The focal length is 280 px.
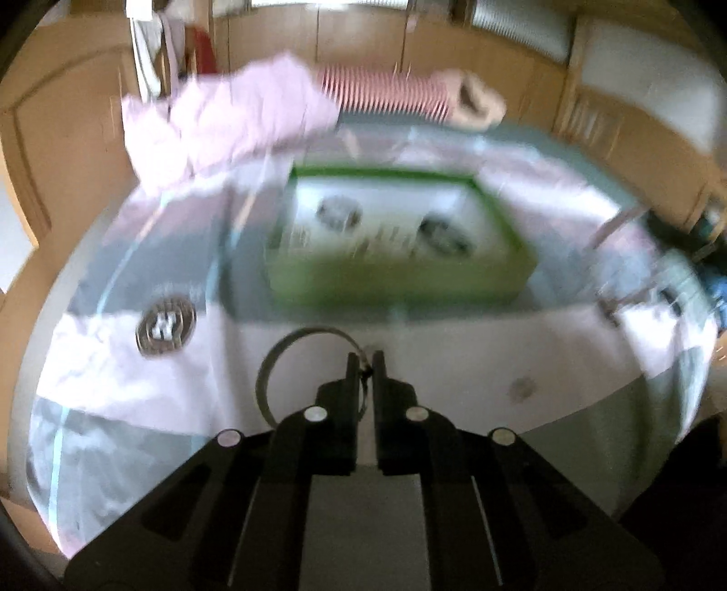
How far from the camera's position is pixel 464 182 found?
15.55 inches

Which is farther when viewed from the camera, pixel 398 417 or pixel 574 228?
pixel 574 228

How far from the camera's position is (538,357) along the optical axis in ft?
0.85

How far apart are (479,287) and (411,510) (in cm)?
22.4

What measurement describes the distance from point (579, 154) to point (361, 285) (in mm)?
1631

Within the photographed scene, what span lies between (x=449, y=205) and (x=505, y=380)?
11.39 inches

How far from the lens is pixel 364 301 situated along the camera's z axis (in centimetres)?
28.2

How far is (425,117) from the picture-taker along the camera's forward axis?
926mm

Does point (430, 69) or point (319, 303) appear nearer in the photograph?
point (319, 303)

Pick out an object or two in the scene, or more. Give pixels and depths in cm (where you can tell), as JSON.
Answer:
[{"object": "thin silver bangle", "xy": [313, 331]}, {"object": "green box", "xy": [400, 277], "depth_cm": 25.9}]

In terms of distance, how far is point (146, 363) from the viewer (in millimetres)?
214

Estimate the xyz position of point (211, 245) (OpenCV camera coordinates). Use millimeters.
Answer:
(-203, -58, 330)

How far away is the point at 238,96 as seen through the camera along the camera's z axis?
0.49 metres

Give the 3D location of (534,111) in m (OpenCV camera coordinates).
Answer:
(1.002, -1.043, 1.165)

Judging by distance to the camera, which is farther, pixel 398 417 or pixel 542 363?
pixel 542 363

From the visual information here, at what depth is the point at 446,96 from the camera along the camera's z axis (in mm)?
876

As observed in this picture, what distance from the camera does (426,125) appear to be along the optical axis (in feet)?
2.74

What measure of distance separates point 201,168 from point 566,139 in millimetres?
1839
